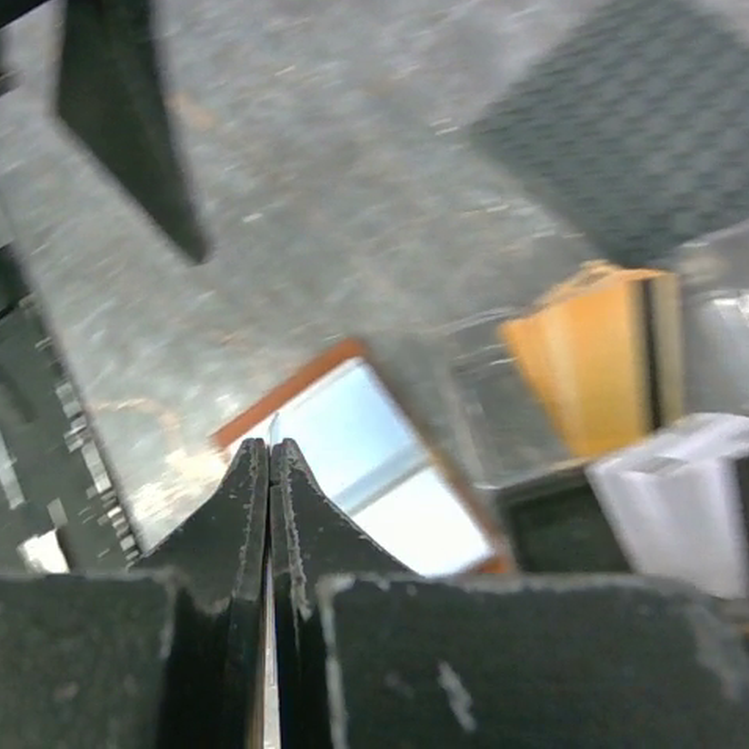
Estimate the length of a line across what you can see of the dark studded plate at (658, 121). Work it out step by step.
Actual span ≈ 13.8 cm
Opposite edges: (573, 224), (740, 35)
Span in pixels = √((740 - 573)² + (224 - 35)²) = 252 px
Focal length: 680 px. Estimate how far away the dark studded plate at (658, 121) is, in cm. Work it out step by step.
Depth = focal length · actual span / span in pixels = 680 · 13.8 / 252 = 37.2 cm
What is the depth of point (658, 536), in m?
0.309
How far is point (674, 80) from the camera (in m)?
0.374
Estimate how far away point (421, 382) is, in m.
0.389
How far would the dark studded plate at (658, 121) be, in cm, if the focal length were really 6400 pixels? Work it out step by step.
Depth = focal length · actual span / span in pixels = 6400 · 13.8 / 252 = 350.5 cm
